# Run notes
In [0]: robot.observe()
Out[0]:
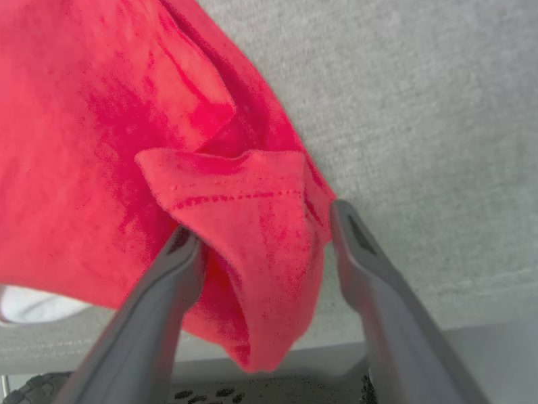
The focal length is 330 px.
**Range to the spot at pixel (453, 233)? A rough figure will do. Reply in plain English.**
The estimated depth of the spot at pixel (453, 233) from the camera is 11 centimeters.

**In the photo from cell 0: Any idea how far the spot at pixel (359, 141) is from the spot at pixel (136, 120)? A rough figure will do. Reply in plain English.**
Straight-line distance, the spot at pixel (359, 141) to the spot at pixel (136, 120): 9 centimeters.

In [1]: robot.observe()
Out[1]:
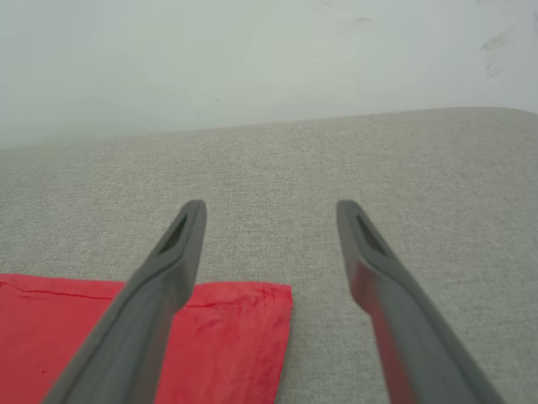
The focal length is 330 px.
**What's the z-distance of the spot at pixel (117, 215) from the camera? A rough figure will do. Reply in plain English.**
In camera coordinates, the spot at pixel (117, 215) has a depth of 28 centimeters.

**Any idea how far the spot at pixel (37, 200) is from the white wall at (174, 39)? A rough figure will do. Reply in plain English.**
Between the spot at pixel (37, 200) and the white wall at (174, 39), the distance is 31 centimeters.

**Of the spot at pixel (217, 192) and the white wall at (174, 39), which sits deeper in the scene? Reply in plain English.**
Of the pair the spot at pixel (217, 192) and the white wall at (174, 39), the one farther out is the white wall at (174, 39).

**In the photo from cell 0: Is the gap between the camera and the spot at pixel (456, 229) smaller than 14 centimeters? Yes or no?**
Yes.

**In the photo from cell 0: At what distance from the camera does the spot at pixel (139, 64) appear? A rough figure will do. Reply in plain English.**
The distance between the camera and the spot at pixel (139, 64) comes out to 13 centimeters.

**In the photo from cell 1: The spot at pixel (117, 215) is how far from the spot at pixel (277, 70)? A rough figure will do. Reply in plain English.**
The distance separating the spot at pixel (277, 70) and the spot at pixel (117, 215) is roughly 35 centimeters.

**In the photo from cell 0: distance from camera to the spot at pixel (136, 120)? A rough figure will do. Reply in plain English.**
The distance between the camera and the spot at pixel (136, 120) comes out to 13 centimeters.

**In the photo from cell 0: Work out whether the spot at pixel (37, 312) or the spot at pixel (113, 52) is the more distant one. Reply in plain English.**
Measured from the camera, the farther of the spot at pixel (37, 312) and the spot at pixel (113, 52) is the spot at pixel (37, 312).

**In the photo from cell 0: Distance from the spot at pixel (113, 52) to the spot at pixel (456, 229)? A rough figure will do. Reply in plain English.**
Between the spot at pixel (456, 229) and the spot at pixel (113, 52), the distance is 15 centimeters.

